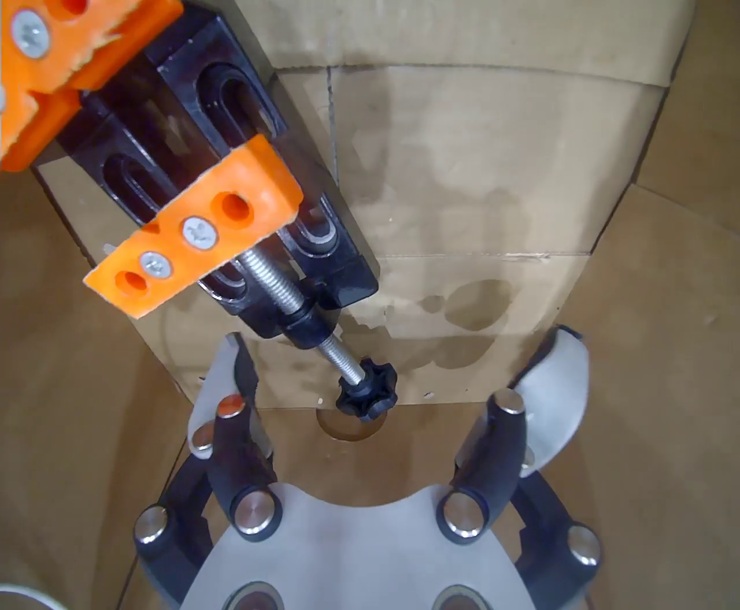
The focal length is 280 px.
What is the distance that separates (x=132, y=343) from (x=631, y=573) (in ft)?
0.825

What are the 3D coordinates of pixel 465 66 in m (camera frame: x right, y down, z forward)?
(0.031, -0.076, 0.081)

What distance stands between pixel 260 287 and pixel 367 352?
0.084 m

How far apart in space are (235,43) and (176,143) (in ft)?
0.140

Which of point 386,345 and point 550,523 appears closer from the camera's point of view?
point 550,523

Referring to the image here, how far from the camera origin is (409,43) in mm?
78

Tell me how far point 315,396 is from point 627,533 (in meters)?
0.166

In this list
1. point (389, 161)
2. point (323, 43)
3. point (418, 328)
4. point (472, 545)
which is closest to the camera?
point (472, 545)

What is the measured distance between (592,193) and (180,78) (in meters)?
0.142

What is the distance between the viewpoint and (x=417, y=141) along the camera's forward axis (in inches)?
3.77

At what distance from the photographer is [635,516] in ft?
0.351

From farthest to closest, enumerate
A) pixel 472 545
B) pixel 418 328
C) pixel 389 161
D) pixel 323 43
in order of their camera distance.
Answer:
pixel 418 328 > pixel 389 161 > pixel 323 43 > pixel 472 545

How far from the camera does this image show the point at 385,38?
0.252ft

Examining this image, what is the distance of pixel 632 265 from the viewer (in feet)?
0.352

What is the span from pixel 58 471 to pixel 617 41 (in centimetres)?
25.3

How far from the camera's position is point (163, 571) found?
61 millimetres

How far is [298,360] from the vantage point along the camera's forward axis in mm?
166

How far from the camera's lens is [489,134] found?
9.4 cm

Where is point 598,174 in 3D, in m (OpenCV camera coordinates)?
(0.089, -0.053, 0.102)

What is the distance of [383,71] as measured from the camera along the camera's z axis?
82 mm

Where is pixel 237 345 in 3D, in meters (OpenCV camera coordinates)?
(-0.049, 0.014, 0.109)

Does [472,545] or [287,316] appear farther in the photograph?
[287,316]
